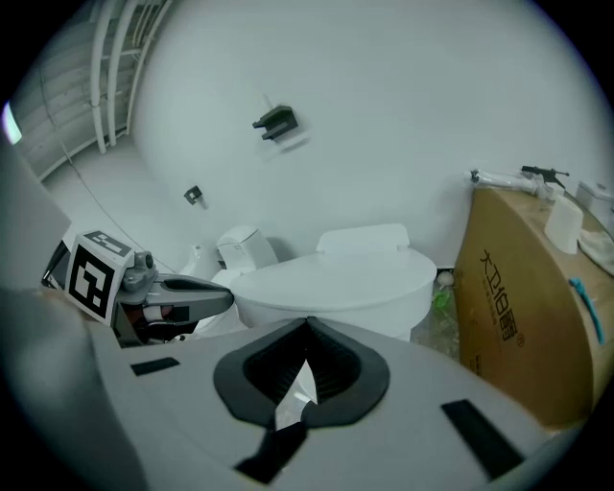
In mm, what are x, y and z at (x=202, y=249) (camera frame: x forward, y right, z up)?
(1416, -1174, -8)

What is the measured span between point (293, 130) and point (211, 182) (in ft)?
2.72

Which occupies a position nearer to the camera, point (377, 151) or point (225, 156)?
point (377, 151)

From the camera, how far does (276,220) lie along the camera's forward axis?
1.00m

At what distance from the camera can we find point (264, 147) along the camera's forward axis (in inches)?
26.00

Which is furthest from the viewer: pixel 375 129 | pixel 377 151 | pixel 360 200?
pixel 360 200

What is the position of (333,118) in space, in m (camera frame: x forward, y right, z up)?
(0.471, 0.102, 0.534)

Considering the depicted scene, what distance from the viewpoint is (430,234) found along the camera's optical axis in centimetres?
62.9

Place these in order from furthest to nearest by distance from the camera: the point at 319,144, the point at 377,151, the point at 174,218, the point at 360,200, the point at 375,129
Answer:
the point at 174,218, the point at 360,200, the point at 319,144, the point at 377,151, the point at 375,129

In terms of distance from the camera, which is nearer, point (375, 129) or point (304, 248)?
point (375, 129)

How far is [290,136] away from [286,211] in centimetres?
44.3

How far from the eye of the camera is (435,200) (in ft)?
1.70

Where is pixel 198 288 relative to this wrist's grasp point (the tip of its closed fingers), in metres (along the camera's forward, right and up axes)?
(0.060, -0.142, 0.000)

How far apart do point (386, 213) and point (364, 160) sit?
27.9 centimetres

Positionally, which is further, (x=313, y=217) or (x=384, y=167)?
(x=313, y=217)

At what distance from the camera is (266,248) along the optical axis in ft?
3.10

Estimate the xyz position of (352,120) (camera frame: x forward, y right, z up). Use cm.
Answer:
(45.2, 17.6, 51.2)

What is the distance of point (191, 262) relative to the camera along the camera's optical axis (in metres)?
1.44

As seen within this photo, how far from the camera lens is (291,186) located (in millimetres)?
777

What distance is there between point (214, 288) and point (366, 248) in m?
0.52

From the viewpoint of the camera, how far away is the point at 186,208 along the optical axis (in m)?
1.44

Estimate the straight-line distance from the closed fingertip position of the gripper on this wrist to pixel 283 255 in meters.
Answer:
1.19

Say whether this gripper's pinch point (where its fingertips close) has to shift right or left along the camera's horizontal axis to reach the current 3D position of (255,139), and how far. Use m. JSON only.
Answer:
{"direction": "left", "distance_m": 0.273}

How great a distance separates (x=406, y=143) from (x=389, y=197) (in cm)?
24.7

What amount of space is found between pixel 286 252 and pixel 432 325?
3.705 feet

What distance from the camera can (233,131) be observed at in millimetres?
641

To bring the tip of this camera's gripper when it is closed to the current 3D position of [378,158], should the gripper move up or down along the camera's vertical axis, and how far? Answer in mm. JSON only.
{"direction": "up", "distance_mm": 433}
